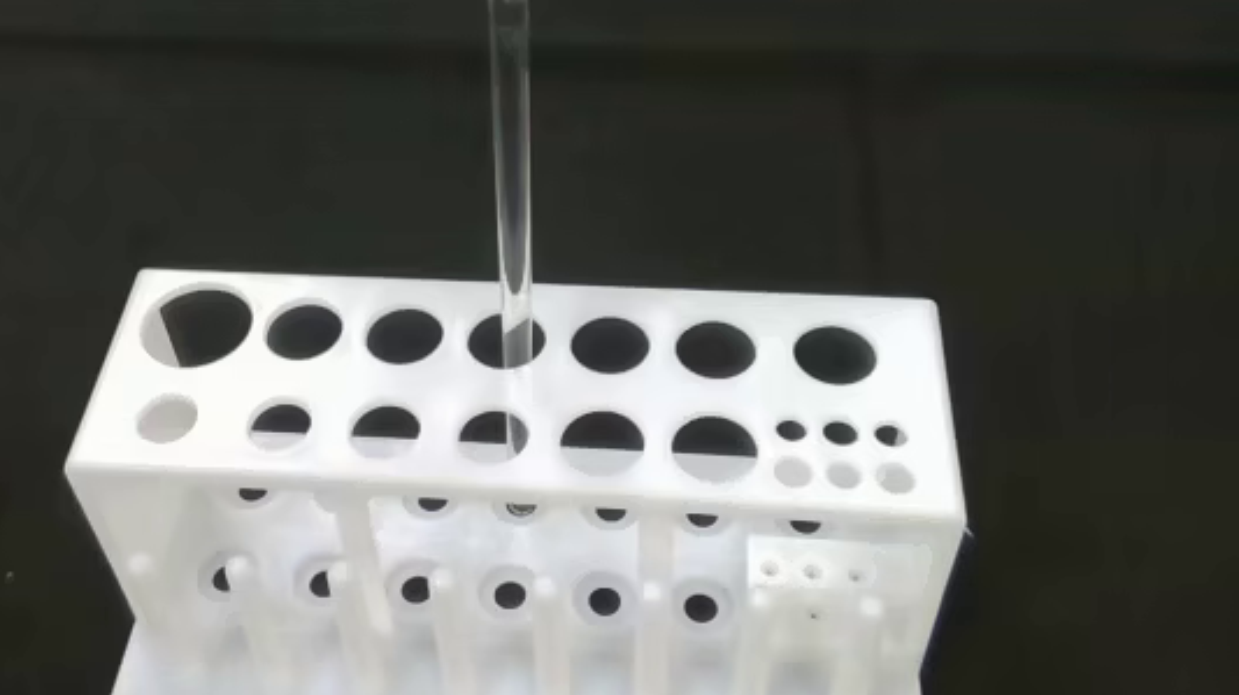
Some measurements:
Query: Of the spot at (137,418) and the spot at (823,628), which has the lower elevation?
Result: spot at (823,628)
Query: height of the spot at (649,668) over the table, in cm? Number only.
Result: 3.4
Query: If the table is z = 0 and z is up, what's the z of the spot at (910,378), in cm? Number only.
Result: 9.1
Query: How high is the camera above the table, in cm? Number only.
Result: 39.0
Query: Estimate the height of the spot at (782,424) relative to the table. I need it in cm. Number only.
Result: 8.5
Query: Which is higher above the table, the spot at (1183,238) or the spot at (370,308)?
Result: spot at (370,308)
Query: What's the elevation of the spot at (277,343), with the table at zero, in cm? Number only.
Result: 7.9
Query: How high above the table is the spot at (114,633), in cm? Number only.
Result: 0.0
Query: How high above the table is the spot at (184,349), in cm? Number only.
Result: 7.6
